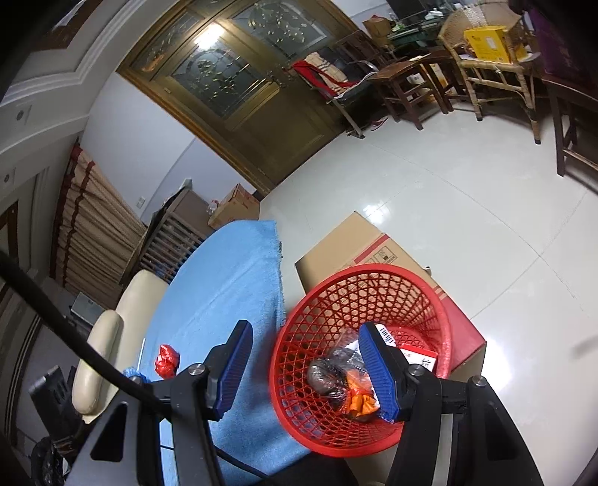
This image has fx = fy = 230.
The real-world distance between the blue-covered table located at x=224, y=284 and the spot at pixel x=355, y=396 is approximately 33cm.
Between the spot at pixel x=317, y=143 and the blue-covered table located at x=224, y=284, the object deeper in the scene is the spot at pixel x=317, y=143.
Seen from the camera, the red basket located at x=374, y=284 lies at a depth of 31cm.
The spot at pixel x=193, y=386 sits 7cm from the camera.
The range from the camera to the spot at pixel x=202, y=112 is 197cm.
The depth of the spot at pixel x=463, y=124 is 105cm.
